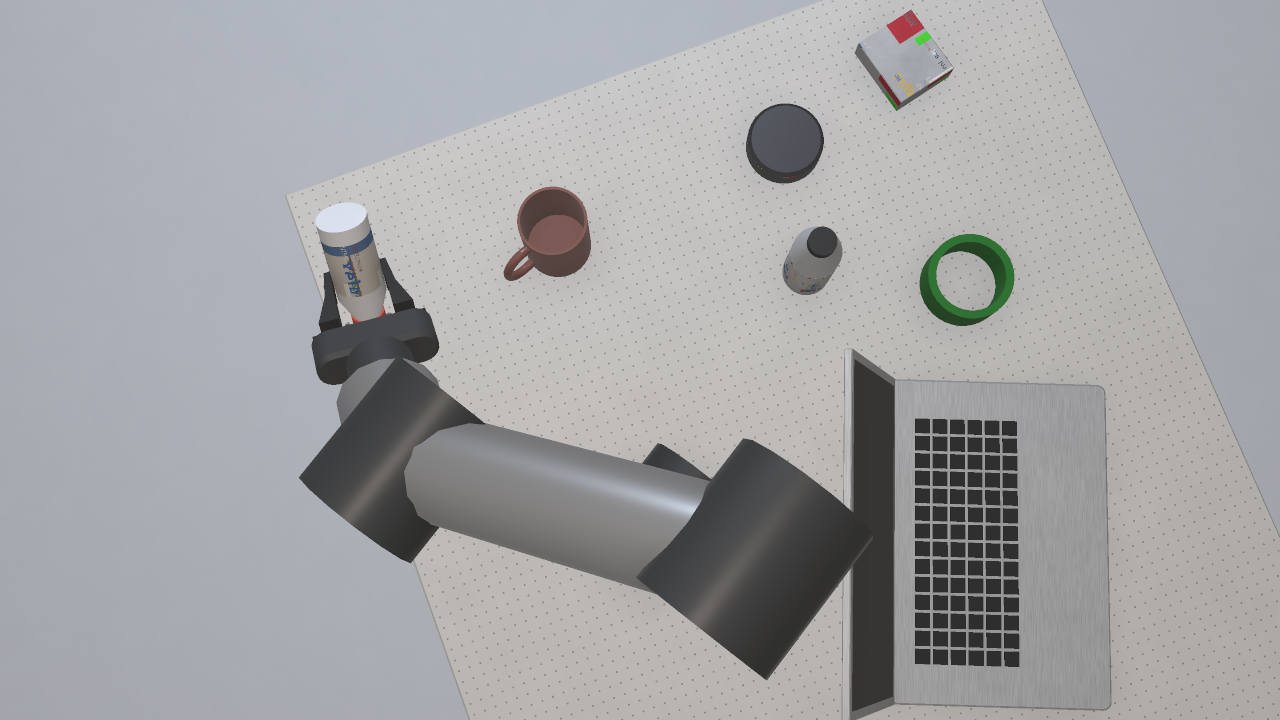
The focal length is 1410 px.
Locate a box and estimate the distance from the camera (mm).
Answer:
(903,60), 1583 mm

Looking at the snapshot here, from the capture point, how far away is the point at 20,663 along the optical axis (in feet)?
7.773

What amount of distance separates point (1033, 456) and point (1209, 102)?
1.272 meters

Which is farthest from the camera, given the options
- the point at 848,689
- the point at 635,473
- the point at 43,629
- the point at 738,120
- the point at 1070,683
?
the point at 43,629

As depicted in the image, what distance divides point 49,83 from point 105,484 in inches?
28.70

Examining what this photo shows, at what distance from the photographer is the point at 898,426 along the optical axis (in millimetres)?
1540

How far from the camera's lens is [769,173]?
1564mm

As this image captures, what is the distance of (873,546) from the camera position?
1.416 m

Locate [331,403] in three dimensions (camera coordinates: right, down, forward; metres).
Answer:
(-0.533, 0.075, 2.434)

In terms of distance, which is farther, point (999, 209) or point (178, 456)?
point (178, 456)

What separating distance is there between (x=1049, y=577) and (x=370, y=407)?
0.836 metres

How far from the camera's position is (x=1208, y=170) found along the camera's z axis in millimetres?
2494

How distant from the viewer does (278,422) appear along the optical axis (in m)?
2.429

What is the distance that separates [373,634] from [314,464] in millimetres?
1436

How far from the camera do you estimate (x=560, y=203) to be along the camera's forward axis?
1.534 m

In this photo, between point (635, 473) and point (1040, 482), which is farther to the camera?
point (1040, 482)

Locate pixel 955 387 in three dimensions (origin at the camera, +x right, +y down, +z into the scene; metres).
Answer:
(0.346, 0.030, 1.547)

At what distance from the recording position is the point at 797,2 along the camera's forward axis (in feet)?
8.338

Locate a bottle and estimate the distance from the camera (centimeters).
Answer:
(352, 260), 118.8 centimeters
